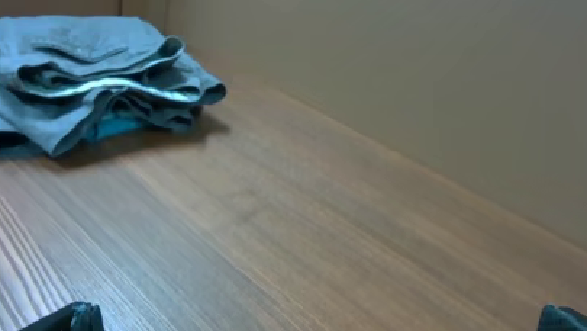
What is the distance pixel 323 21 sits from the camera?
2.471 ft

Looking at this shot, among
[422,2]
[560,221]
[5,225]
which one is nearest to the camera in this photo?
[5,225]

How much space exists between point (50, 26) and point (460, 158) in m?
0.575

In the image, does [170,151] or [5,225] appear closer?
[5,225]

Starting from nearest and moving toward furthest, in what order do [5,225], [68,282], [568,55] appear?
[68,282] → [5,225] → [568,55]

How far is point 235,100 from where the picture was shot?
0.771 metres

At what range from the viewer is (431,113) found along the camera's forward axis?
656 mm

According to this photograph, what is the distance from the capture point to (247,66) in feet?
2.995

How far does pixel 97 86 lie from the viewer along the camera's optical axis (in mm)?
525

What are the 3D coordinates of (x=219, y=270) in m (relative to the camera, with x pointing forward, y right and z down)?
(0.401, -0.061, 0.088)

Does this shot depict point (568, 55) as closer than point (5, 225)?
No

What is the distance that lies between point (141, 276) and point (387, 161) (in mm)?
404

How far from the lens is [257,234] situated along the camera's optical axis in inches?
18.03

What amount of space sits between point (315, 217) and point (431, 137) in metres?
0.255

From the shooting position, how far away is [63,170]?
0.489 metres

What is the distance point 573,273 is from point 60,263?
1.667 ft

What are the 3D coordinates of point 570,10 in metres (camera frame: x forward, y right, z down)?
(0.501, 0.310, -0.173)

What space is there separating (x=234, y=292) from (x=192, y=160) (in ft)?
0.736

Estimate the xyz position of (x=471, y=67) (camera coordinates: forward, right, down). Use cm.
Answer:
(59.8, 23.3, -12.8)

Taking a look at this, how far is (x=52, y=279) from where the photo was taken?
1.173ft

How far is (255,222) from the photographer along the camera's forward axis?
47.5 centimetres

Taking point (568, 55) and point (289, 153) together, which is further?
point (289, 153)

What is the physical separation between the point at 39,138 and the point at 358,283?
1.131ft
